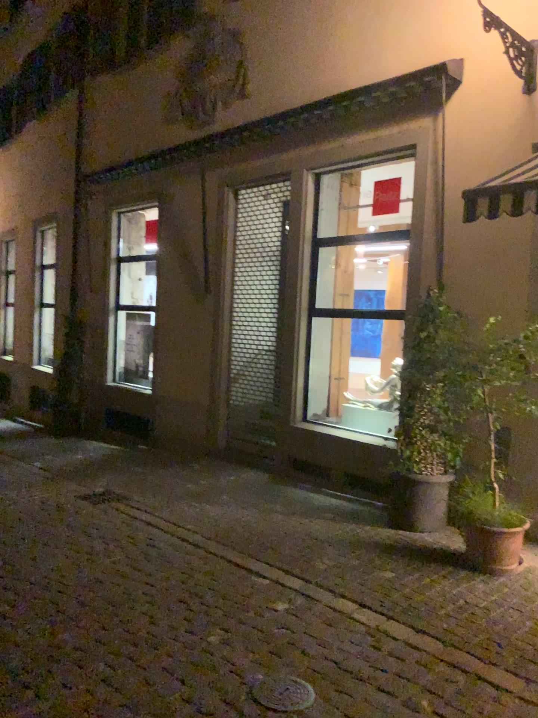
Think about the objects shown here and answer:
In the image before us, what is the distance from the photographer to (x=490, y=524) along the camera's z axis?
420 centimetres

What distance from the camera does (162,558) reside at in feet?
14.8

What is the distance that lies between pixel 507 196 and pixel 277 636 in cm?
309

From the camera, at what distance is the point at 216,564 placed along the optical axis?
4.45 meters

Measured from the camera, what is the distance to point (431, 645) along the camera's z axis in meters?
3.38

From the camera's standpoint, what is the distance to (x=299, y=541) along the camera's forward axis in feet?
15.9

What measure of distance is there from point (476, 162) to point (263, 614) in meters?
3.33

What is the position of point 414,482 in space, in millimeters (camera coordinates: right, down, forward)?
(1144, 1022, 4668)

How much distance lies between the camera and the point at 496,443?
4535 millimetres

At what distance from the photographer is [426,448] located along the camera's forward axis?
438 centimetres

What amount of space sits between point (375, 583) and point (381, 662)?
988 mm

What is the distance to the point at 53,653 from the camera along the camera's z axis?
310cm

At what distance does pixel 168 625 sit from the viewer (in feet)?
11.4

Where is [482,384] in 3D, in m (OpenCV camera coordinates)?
(1.59, 0.25, 4.44)

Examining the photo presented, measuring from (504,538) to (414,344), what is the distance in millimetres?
1543

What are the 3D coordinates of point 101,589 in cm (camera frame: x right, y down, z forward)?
(-110, 156, 393)
